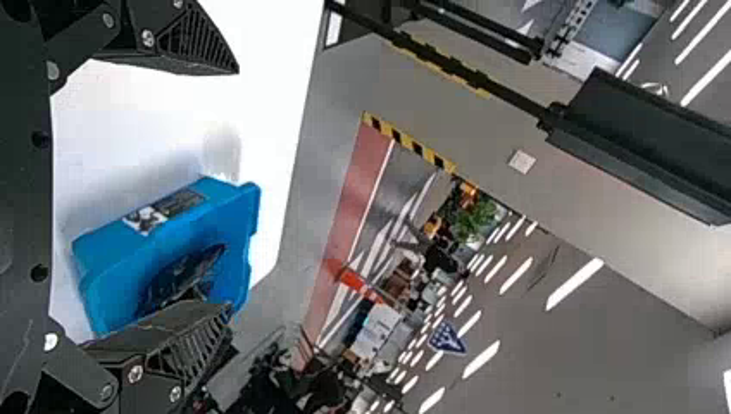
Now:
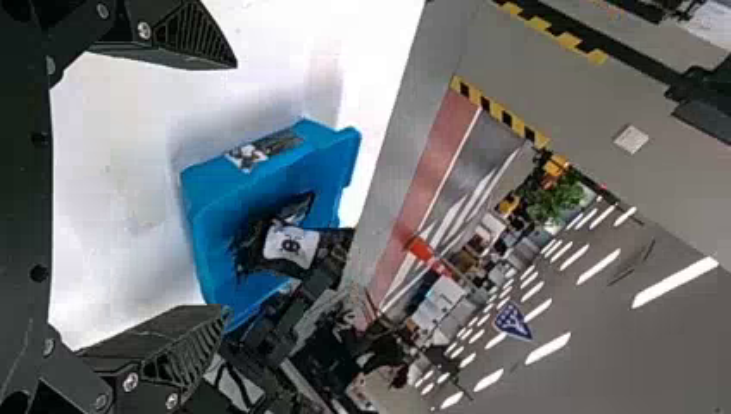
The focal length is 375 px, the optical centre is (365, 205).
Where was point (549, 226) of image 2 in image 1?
[471, 243]
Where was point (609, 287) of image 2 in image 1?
[527, 292]
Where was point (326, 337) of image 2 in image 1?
[262, 383]
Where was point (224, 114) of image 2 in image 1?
[118, 181]
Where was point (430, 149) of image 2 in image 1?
[350, 179]
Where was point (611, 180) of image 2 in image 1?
[510, 198]
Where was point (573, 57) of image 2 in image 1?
[465, 94]
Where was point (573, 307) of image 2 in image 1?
[499, 317]
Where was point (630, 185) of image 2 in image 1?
[526, 201]
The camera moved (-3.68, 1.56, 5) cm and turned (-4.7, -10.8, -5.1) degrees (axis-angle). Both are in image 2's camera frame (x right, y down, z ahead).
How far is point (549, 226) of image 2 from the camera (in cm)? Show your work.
Same point in image 1: (471, 243)
Lens distortion: small
Corrected for the turn = (471, 243) rotated by (4.7, 10.8, 5.1) degrees = (549, 227)
Parallax in y = 227 − 226 = 1 px, too small to triangulate
Depth ≈ 1034.2 cm
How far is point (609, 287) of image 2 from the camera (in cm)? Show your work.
Same point in image 1: (527, 292)
Lens distortion: small
Corrected for the turn = (527, 292) rotated by (4.7, 10.8, 5.1) degrees = (607, 286)
Parallax in x = 607 − 609 = -2 px, too small to triangulate
Depth ≈ 523.3 cm
